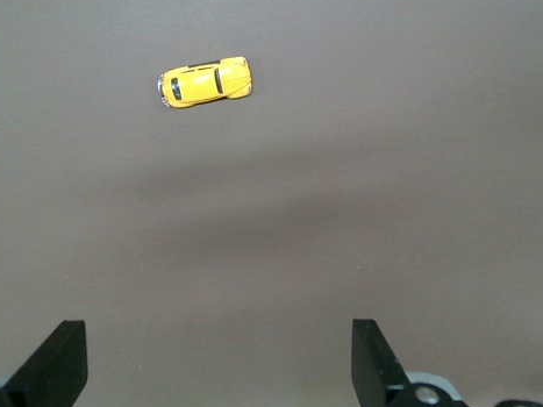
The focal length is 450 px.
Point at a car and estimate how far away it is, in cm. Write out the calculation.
Location: (187, 86)
Opposite edges: (158, 91), (250, 75)
Apparent size = √((250 - 158)² + (91 - 75)²) = 93 px
Physical size ≈ 11.1 cm
Distance from the camera = focal length · physical size / apparent size = 450 · 11.1 / 93 = 53.7 cm
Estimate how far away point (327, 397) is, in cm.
64.8
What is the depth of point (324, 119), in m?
0.562
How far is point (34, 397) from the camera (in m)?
0.116
